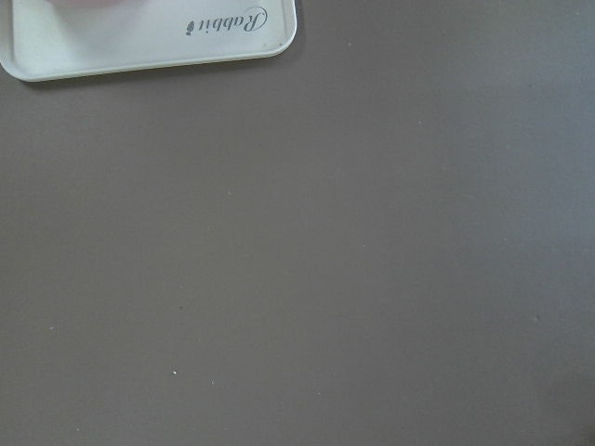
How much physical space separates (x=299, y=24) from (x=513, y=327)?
379 millimetres

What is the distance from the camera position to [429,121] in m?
0.449

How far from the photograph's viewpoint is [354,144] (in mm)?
444

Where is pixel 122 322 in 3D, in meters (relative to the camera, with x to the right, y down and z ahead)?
(-0.168, 0.093, 0.414)

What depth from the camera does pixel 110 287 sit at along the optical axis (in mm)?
418

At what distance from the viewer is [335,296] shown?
1.388 ft

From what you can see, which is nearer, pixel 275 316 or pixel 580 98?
pixel 275 316

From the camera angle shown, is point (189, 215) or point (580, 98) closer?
point (189, 215)

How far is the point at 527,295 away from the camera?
42.8 cm

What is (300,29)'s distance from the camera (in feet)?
1.504

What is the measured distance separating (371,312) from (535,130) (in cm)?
25.7

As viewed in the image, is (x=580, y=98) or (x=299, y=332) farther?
(x=580, y=98)

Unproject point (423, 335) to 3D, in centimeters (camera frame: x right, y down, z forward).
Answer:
(12.2, 10.7, 42.0)

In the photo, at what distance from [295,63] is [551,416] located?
43.3cm

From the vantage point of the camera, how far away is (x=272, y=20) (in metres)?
0.454

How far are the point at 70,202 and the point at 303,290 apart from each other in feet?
0.810

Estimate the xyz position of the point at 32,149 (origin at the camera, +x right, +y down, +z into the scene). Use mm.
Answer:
(-268, -77, 434)

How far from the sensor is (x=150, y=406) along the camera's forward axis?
1.329 ft

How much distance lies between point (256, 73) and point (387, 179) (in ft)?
0.574

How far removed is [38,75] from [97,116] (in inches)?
2.82

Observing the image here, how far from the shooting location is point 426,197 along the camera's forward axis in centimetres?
43.8
